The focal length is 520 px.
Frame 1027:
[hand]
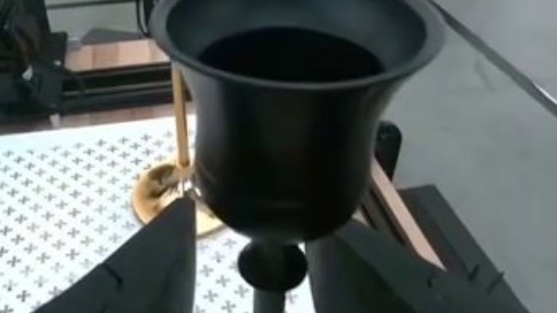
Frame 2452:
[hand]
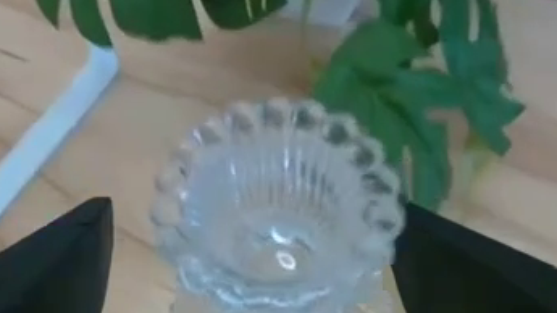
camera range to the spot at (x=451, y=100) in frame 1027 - 2.22 meters
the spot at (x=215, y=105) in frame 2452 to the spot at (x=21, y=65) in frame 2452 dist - 0.10 meters
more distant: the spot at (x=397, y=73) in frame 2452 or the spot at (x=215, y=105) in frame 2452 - the spot at (x=215, y=105) in frame 2452
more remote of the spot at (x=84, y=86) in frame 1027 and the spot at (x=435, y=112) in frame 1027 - the spot at (x=435, y=112) in frame 1027
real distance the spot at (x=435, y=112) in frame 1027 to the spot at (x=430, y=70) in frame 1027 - 0.32 meters
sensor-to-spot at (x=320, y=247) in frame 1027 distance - 0.09 meters
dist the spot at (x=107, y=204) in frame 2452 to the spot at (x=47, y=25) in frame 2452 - 0.17 meters
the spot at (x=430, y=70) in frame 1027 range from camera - 2.40 meters
